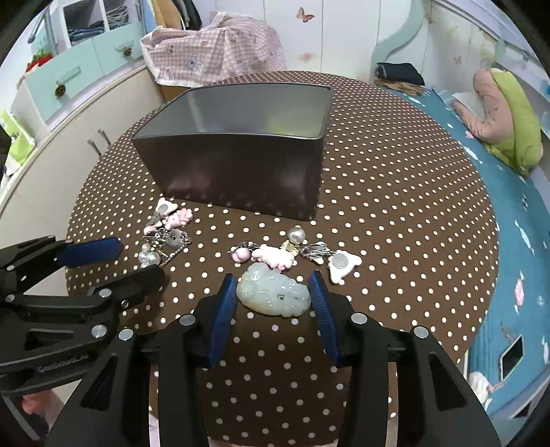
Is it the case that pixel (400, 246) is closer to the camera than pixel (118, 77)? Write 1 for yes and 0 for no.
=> 1
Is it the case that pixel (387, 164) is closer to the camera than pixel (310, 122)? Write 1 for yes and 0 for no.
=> 0
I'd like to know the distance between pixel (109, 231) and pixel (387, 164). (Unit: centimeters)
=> 28.6 cm
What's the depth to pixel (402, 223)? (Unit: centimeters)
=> 14.5 cm
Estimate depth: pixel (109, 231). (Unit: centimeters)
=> 16.7 cm
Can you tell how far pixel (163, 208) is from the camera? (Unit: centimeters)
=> 16.7 cm
